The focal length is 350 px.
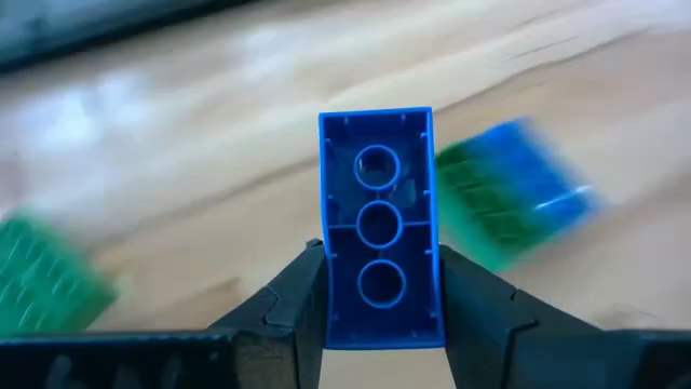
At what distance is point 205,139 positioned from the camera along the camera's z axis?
0.212 meters

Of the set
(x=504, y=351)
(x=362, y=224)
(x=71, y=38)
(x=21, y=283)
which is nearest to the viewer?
(x=504, y=351)

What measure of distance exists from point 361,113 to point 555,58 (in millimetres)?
217

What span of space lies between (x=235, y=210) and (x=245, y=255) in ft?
0.088

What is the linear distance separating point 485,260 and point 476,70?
13.8cm

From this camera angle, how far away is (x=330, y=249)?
0.301 ft

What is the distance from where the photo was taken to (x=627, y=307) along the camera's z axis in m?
0.176

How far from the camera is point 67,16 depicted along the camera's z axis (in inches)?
9.12

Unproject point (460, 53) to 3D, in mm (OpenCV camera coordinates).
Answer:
(77, -100, 241)

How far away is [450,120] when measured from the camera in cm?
21.9

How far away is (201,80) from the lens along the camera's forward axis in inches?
9.04

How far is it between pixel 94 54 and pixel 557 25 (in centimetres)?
32.9

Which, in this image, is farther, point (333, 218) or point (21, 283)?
point (21, 283)

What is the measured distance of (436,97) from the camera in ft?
0.740

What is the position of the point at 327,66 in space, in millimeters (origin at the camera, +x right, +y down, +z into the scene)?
(-14, -88, 235)

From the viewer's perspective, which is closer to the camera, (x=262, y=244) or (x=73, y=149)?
(x=262, y=244)

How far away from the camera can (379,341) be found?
8.7 cm

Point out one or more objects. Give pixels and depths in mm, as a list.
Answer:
- blue block (377, 216): 93 mm
